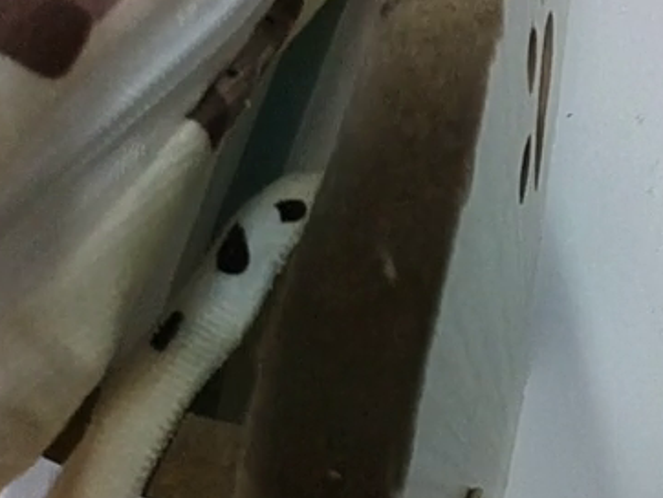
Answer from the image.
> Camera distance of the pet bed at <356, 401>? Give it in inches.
2.0
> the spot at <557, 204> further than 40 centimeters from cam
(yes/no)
no
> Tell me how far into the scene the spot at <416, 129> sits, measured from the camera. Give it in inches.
2.2
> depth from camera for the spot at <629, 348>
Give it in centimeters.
17.9
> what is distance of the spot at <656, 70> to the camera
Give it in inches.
8.8
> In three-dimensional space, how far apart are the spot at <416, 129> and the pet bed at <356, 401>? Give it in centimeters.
2.5
